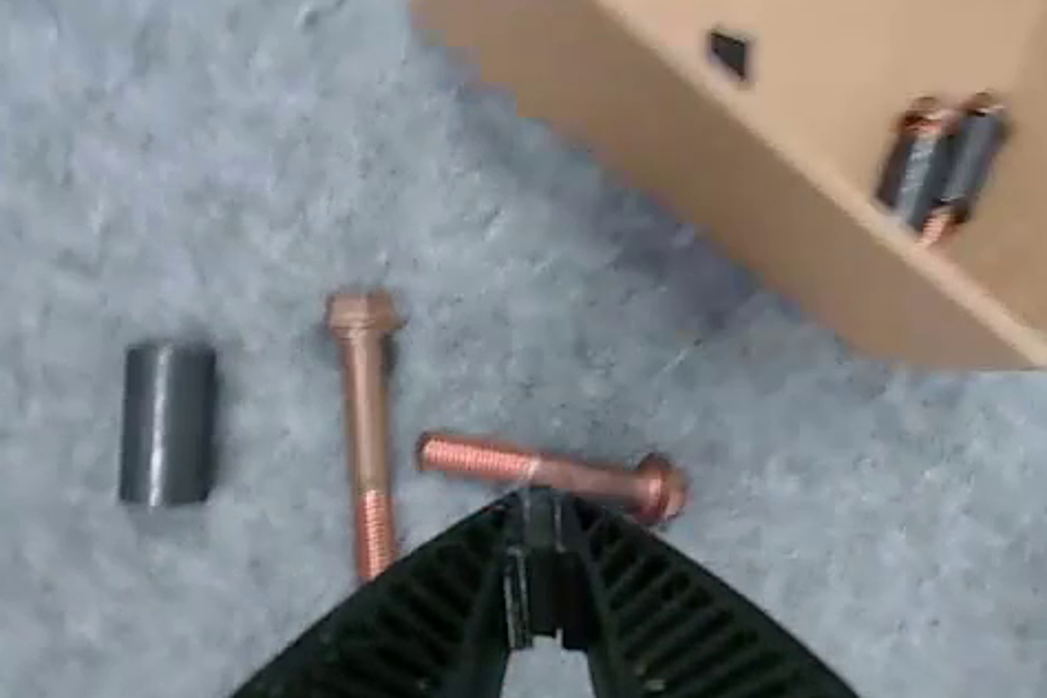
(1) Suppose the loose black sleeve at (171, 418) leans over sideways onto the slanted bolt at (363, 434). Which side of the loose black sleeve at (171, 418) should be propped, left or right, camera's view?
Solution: right
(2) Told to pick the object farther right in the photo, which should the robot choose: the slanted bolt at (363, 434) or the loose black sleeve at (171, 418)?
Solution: the slanted bolt
